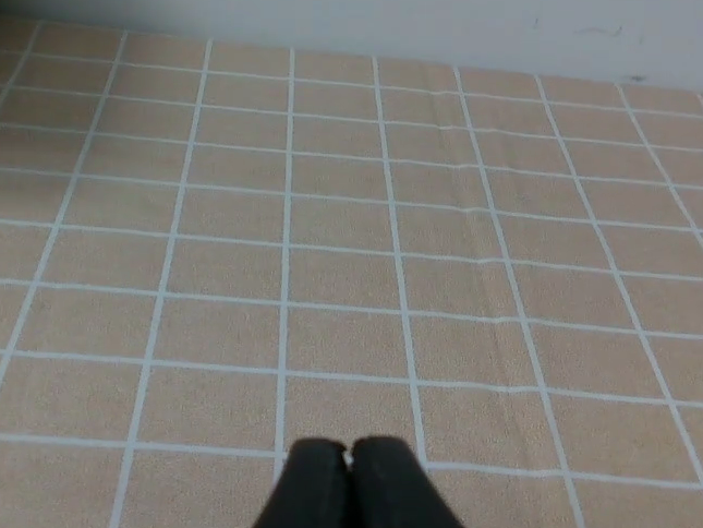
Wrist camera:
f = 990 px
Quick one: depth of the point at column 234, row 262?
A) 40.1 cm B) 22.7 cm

A) 40.1 cm

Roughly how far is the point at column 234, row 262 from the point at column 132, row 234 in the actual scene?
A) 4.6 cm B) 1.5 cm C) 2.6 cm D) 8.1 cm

A) 4.6 cm

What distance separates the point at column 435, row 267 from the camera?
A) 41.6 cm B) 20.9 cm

A) 41.6 cm

